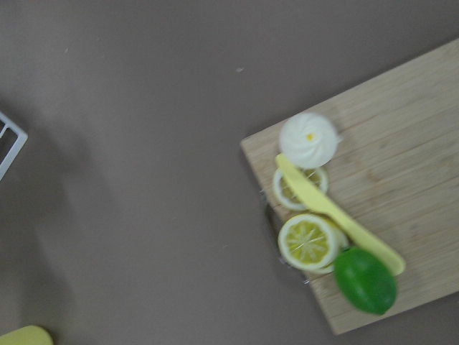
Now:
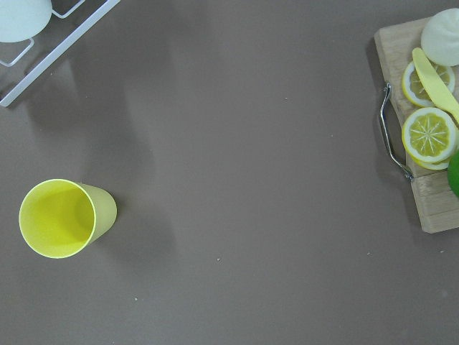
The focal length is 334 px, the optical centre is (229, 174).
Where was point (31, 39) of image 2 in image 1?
out of view
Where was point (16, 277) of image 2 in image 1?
out of view
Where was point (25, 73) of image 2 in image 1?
out of view
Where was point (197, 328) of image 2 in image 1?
out of view
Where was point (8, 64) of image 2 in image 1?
out of view
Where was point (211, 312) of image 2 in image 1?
out of view
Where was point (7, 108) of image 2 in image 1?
out of view
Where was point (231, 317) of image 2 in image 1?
out of view
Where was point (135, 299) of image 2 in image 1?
out of view
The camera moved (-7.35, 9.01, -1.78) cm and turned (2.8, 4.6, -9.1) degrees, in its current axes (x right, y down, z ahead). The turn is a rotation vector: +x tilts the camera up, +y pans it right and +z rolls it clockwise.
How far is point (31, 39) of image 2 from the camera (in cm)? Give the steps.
In image 1: out of view, so can't triangulate
Estimated depth: about 40.6 cm
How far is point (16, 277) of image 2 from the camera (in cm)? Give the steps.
In image 1: out of view, so can't triangulate
Estimated depth: about 40.3 cm
